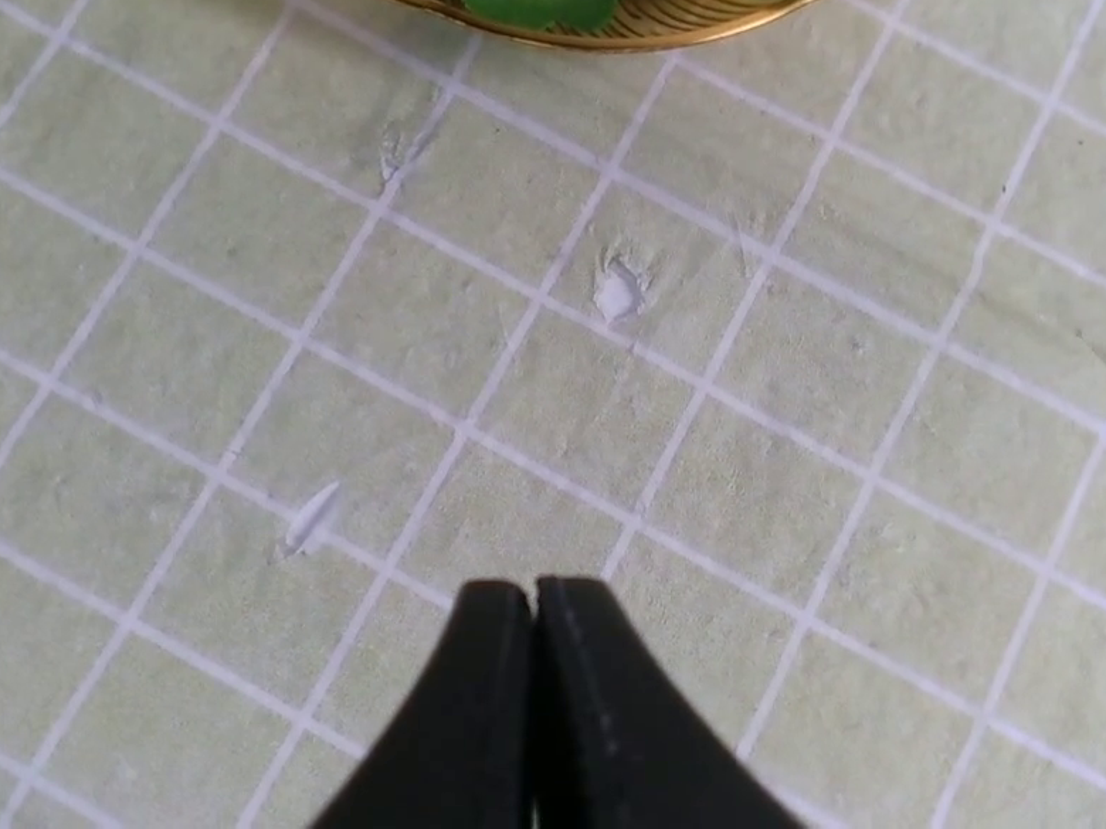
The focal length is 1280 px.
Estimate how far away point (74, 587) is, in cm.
30.9
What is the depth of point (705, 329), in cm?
33.4
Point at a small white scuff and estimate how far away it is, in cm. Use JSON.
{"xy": [315, 515], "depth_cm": 31.7}
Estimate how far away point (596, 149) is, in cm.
34.3
